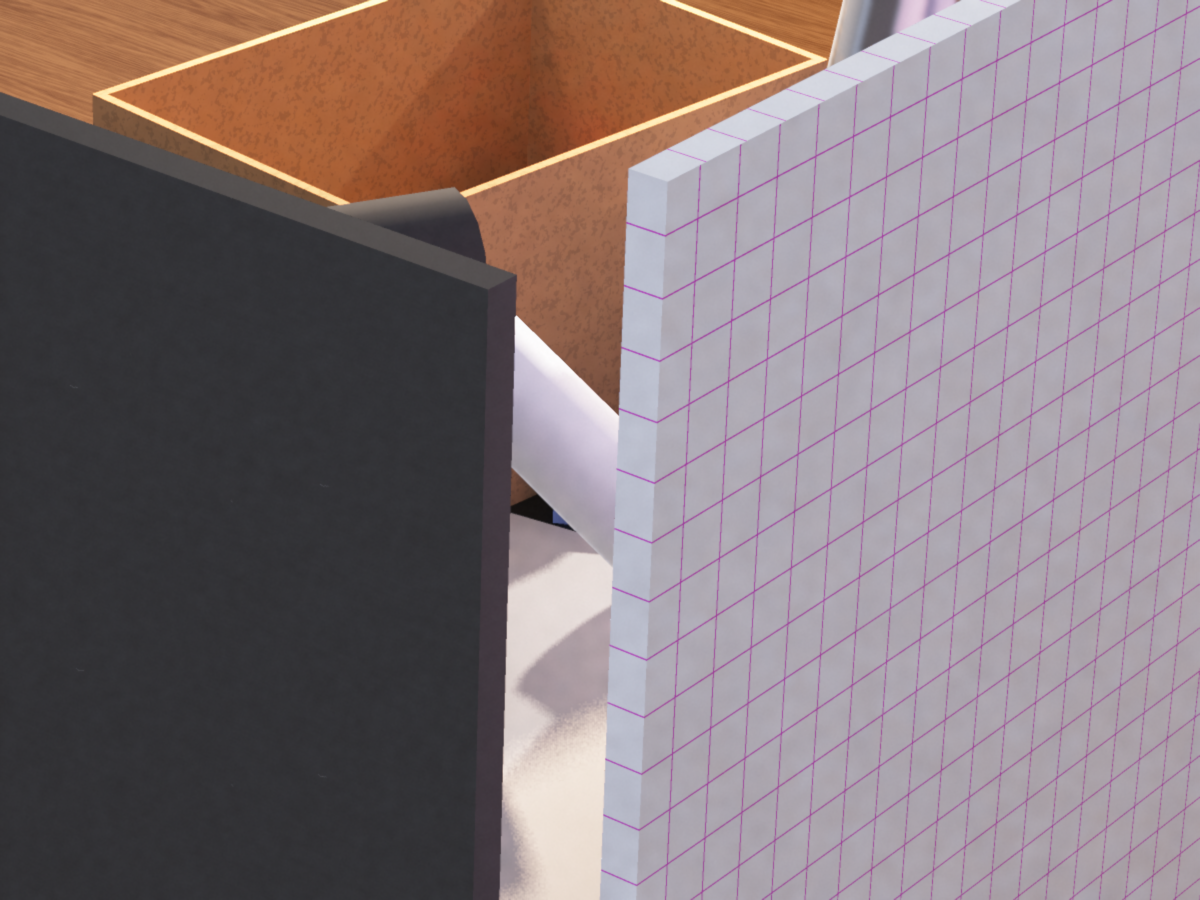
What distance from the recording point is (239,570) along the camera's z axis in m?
2.135

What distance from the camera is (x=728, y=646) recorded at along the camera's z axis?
2050 millimetres

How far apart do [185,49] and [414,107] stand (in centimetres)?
246.4

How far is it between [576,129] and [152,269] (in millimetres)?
992

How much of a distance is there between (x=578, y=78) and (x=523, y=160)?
86mm

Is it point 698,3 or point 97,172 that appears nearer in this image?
point 97,172

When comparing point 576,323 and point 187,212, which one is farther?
point 576,323

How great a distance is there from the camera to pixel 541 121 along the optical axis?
10.127 ft

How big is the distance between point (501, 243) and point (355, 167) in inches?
11.40

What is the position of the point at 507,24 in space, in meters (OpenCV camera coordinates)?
(-0.061, -0.281, 3.047)

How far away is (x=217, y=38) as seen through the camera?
215.17 inches

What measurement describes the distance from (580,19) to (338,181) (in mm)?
197

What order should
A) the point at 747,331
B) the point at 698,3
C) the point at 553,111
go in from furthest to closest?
the point at 698,3
the point at 553,111
the point at 747,331

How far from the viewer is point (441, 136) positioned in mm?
3037

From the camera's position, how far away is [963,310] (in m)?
2.132

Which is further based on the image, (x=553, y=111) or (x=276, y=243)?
(x=553, y=111)

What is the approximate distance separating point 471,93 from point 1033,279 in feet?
3.037

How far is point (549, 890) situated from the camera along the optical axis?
2430mm

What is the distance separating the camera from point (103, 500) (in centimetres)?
217.6

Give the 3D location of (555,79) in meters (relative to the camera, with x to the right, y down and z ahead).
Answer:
(-0.030, -0.246, 3.064)

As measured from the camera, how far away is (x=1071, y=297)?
221.6cm

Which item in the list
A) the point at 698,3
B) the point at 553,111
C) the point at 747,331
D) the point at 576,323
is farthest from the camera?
the point at 698,3

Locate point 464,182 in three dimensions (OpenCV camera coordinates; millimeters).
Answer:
(-90, -178, 3070)
